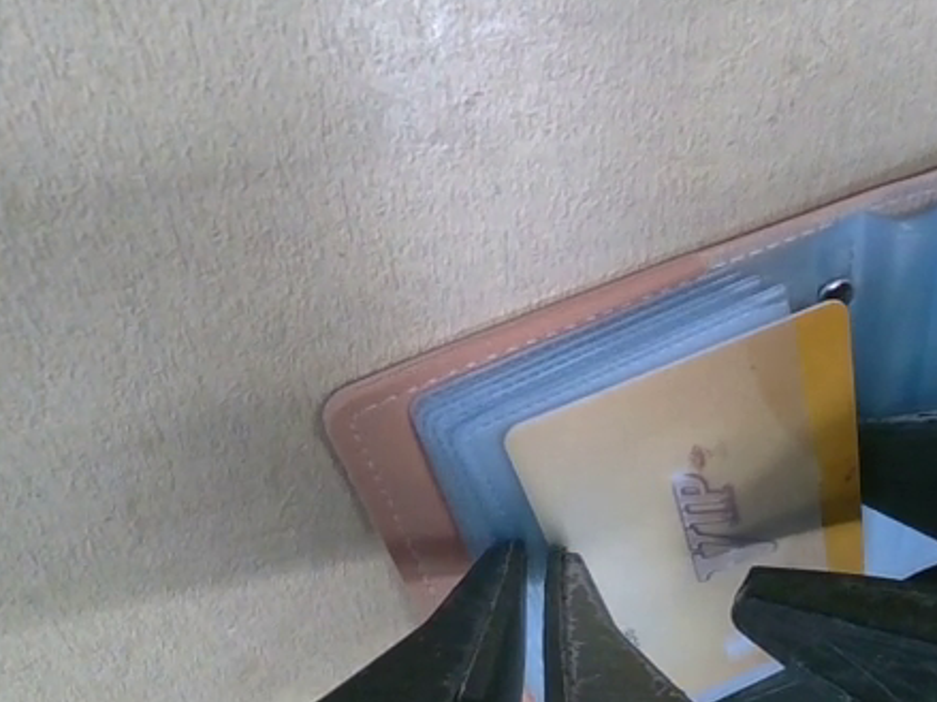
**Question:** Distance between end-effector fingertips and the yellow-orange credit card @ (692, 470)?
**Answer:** 0.030 m.

